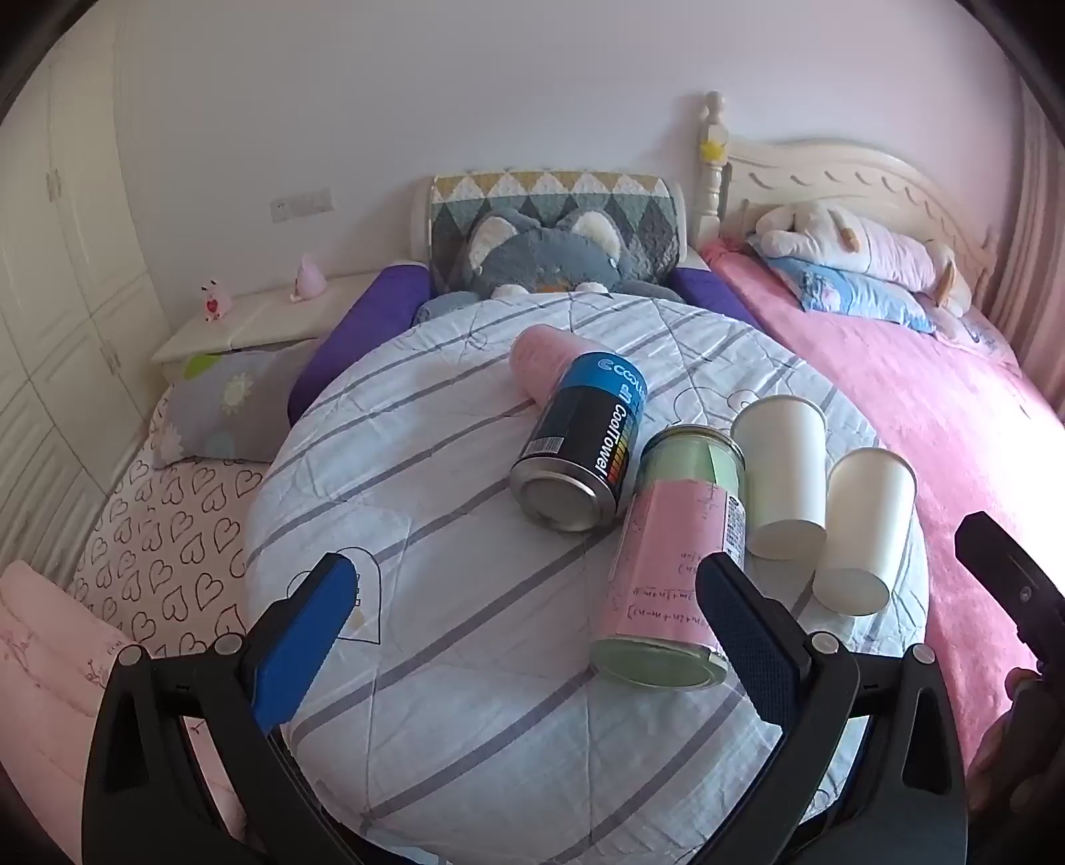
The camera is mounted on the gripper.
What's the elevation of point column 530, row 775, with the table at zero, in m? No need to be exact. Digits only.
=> 0.00
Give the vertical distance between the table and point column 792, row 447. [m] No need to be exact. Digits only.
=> 0.06
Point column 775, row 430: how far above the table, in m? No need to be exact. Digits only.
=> 0.06
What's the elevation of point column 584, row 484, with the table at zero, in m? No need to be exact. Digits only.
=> 0.05
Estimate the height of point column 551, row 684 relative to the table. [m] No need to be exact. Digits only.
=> 0.00
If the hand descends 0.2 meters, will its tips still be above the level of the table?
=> no
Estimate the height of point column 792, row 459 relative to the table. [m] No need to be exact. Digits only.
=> 0.06
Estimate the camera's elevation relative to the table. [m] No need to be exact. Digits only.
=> 0.21
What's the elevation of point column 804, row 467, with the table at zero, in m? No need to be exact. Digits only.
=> 0.06
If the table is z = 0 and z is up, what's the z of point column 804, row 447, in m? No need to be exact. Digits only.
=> 0.06
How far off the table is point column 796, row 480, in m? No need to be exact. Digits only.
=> 0.05
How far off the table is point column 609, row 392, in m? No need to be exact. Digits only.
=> 0.06
